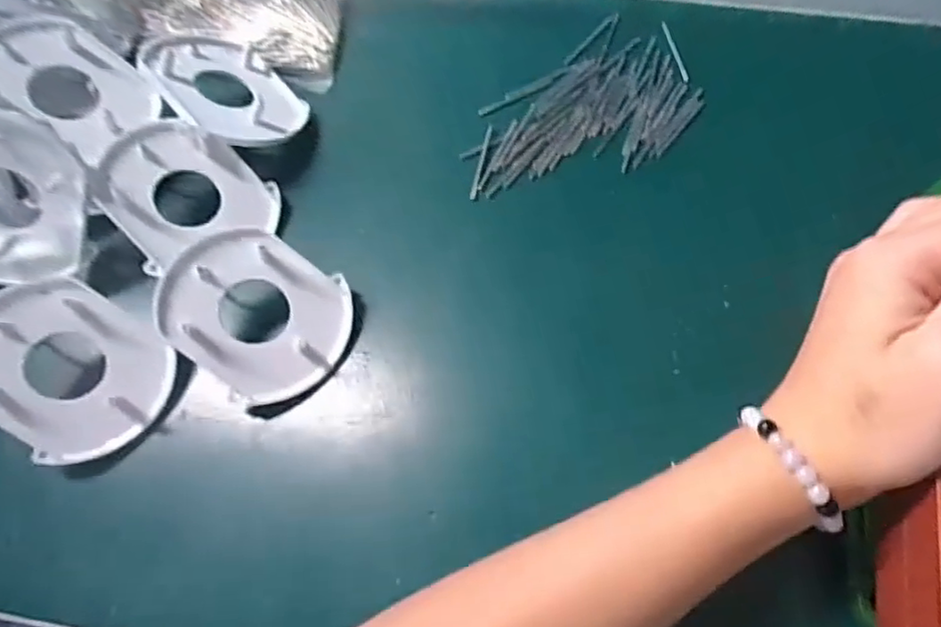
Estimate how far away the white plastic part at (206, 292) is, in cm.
26.4
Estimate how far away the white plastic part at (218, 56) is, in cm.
31.2
